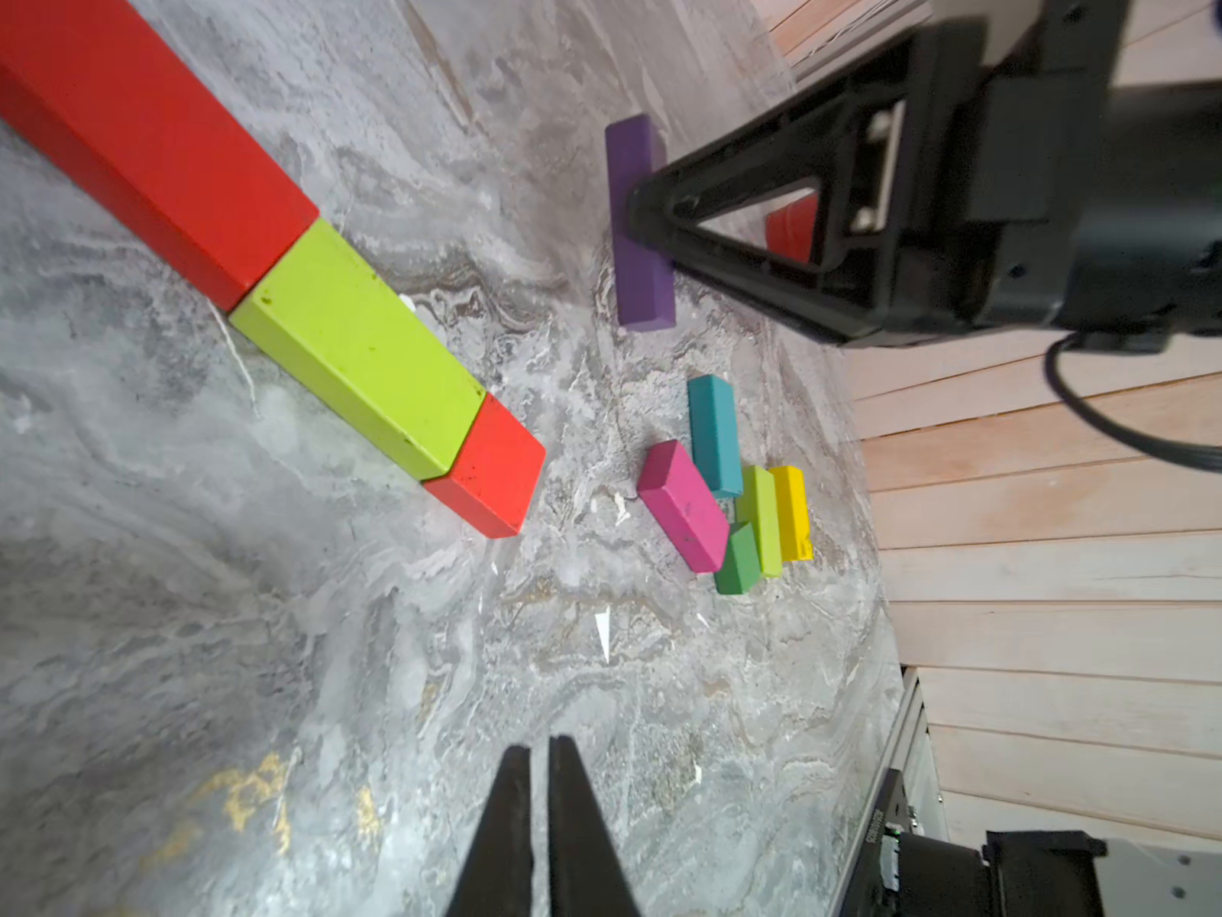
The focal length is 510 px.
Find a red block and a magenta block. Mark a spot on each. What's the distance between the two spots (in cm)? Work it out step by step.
Red block: pixel (73, 68), depth ~ 9.1 cm
Magenta block: pixel (674, 491), depth ~ 22.4 cm
Difference in the image plane ~ 16.0 cm
Depth difference = 22.4 - 9.1 = 13.3 cm
Straight-line distance = sqrt(difference in the image plane**2 + depth difference**2) = sqrt(16.0**2 + 13.3**2) = 20.8 cm
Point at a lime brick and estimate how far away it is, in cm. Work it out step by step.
Location: (322, 316)
Edges: (327, 404), (412, 312)
Size in pixels = sqrt((412 - 327)**2 + (404 - 312)**2) = 125 px
Real size ~ 3.1 cm
Depth = focal length * real size / size in pixels = 510 * 3.1 / 125 = 12.6 cm
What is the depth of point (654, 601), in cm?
22.9
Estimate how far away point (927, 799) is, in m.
0.564
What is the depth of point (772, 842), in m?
0.280
